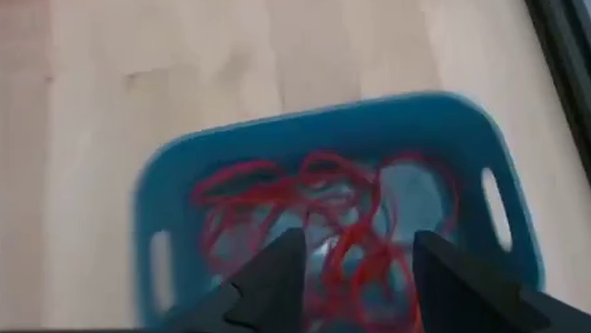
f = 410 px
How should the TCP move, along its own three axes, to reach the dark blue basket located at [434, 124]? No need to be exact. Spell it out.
Right: four centimetres, then up: one centimetre, then forward: nine centimetres.
